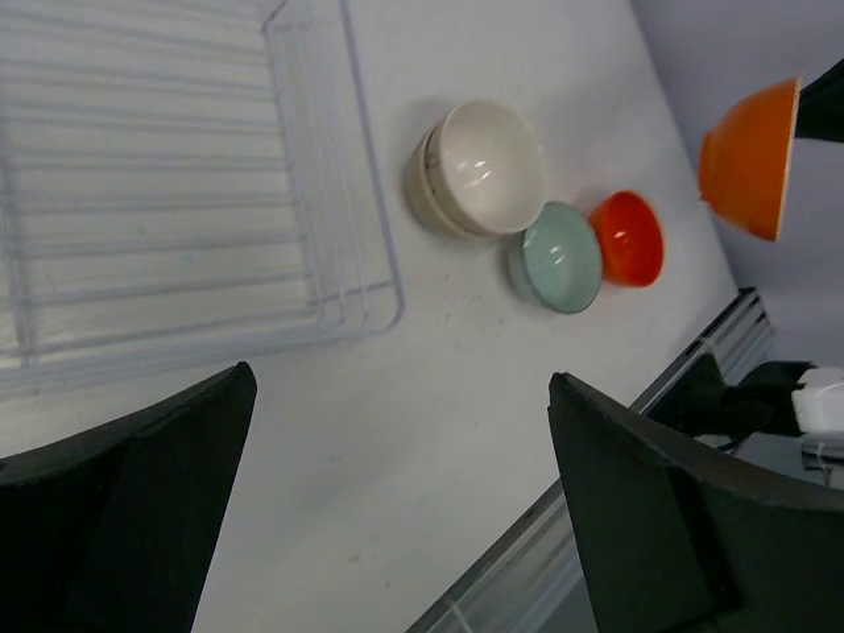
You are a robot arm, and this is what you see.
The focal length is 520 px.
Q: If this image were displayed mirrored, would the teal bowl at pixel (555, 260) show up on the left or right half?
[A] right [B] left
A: B
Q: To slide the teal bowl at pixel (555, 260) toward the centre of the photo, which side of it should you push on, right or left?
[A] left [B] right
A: B
